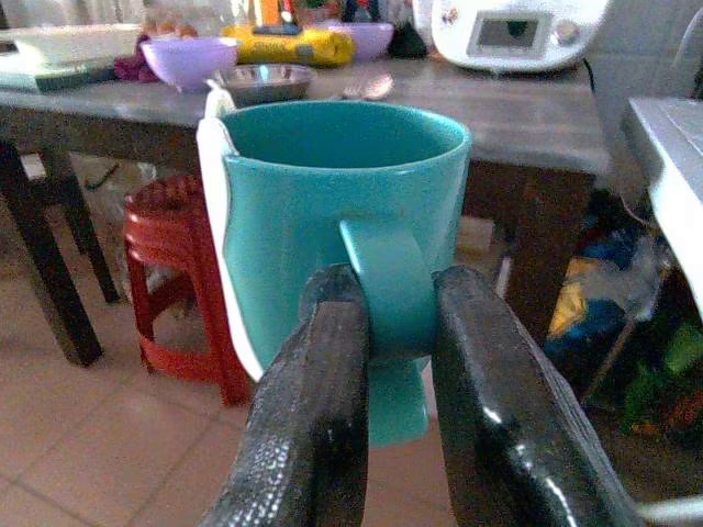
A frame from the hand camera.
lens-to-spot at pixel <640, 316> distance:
77.7 cm
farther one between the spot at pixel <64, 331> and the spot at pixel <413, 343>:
The spot at pixel <64, 331>
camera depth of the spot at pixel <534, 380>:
6.2 cm
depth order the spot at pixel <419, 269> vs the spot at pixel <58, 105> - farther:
The spot at pixel <58, 105>
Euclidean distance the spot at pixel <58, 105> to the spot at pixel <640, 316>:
103.6 cm
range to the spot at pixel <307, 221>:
10.1 cm
